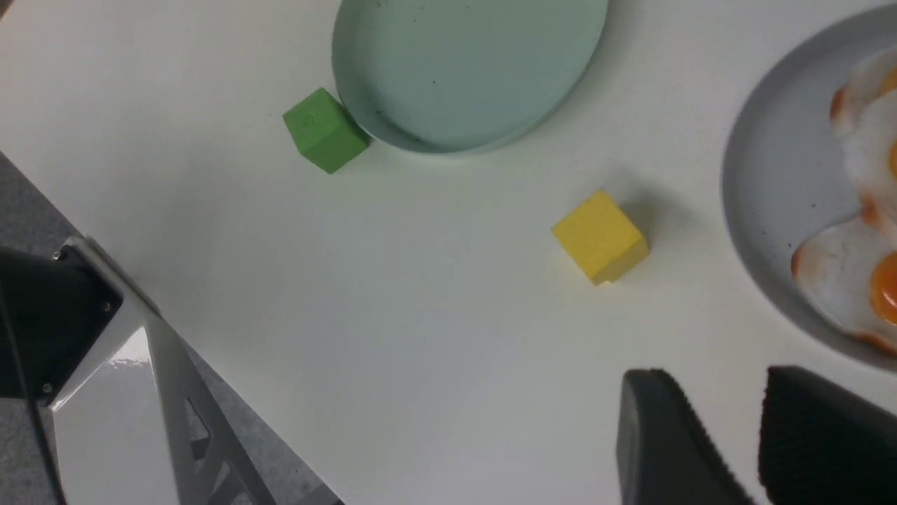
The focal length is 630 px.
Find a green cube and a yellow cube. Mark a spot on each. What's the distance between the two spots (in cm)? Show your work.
Green cube: at (328, 135), depth ≈ 40.3 cm
Yellow cube: at (599, 237), depth ≈ 32.4 cm
Difference across the image ≈ 16.9 cm
Depth difference = 40.3 - 32.4 = 7.9 cm
Total distance = √(difference across the image² + depth difference²) = √(16.9² + 7.9²) = 18.7 cm
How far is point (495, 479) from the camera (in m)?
0.348
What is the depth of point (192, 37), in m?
0.519
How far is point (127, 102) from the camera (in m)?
0.528
